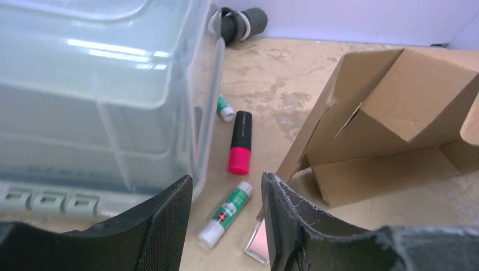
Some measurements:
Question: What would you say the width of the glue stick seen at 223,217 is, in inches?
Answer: About 0.8 in

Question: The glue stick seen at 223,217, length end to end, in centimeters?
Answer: About 8.3 cm

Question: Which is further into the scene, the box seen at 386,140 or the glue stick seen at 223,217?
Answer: The box

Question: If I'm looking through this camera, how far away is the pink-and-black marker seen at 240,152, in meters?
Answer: About 0.319 m

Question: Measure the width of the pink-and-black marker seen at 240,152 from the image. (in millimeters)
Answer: About 26 mm

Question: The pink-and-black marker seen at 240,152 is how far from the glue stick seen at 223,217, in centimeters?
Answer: About 8.9 cm

